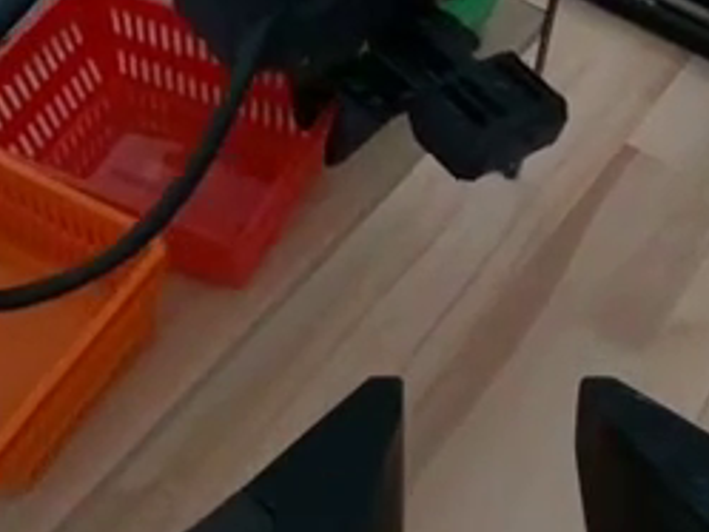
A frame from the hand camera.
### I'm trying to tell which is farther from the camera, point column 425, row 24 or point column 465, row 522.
point column 465, row 522

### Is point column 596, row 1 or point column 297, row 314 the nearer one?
point column 297, row 314

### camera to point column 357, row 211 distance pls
446 mm

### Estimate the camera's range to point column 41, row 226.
402 mm

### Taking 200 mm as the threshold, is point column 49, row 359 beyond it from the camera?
yes

